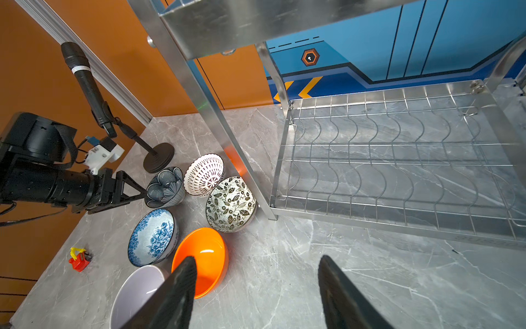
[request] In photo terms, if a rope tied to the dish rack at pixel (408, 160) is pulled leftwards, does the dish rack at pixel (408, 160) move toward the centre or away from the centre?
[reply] toward the centre
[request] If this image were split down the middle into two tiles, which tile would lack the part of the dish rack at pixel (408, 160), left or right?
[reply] left
